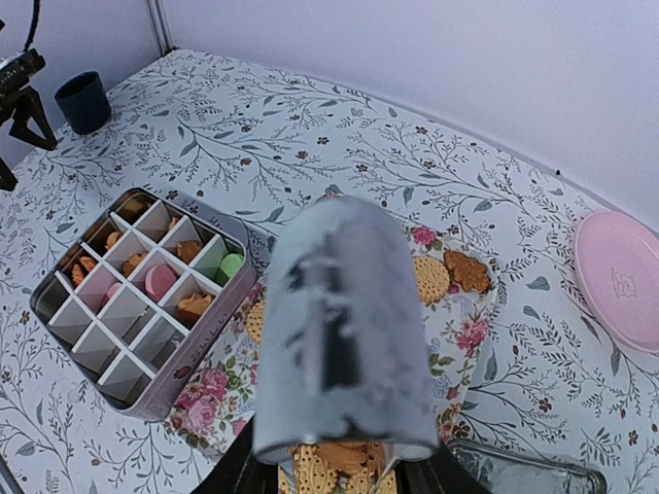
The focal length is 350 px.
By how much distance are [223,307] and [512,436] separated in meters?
0.28

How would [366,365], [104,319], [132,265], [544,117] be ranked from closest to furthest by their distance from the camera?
[366,365]
[104,319]
[132,265]
[544,117]

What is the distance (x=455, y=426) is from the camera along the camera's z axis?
260mm

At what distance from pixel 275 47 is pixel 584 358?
678mm

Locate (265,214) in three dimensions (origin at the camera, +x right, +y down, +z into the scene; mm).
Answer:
(-74, -34, 391)

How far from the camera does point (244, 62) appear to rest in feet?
2.02

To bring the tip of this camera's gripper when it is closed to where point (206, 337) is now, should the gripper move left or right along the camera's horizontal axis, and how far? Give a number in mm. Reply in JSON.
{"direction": "left", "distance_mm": 106}

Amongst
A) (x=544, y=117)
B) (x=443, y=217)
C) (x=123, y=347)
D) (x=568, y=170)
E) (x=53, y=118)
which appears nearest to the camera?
(x=123, y=347)

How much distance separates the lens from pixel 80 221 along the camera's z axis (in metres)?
0.39

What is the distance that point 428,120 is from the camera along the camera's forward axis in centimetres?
49.7

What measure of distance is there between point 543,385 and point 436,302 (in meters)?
0.14

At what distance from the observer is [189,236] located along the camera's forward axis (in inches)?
13.20

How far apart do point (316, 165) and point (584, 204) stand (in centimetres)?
38.2

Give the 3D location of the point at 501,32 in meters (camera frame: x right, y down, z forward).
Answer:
(0.227, -0.282, 0.368)

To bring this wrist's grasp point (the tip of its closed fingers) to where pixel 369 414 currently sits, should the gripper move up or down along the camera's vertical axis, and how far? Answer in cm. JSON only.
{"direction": "up", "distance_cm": 2.2}

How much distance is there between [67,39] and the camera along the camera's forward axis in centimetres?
48.7

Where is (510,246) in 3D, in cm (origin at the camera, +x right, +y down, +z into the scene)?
(20.5, 0.2, 36.6)

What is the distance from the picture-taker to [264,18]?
1.777 ft

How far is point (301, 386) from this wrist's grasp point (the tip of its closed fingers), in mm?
40

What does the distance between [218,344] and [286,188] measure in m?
0.20

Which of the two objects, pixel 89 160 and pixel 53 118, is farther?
pixel 53 118

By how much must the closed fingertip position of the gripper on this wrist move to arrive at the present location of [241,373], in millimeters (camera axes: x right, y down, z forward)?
(-79, 60, 193)

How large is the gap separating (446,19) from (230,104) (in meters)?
0.36

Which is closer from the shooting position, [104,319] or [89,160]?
[104,319]

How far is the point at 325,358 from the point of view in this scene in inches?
2.56

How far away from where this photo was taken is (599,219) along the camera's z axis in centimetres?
36.3

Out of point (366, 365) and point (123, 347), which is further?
point (123, 347)
